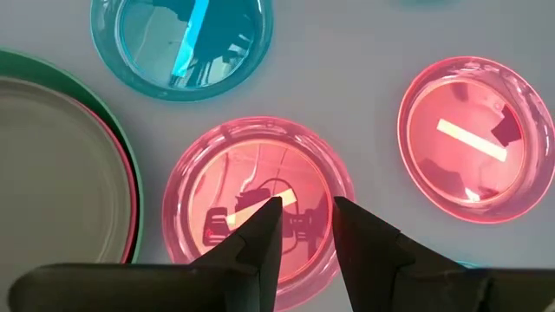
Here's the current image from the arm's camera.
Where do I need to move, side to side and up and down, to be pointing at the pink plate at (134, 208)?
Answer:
113 millimetres to the left and 45 millimetres down
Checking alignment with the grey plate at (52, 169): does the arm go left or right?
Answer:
left
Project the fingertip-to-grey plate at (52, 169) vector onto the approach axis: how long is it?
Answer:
about 87 millimetres
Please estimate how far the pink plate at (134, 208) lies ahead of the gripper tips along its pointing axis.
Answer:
about 76 millimetres
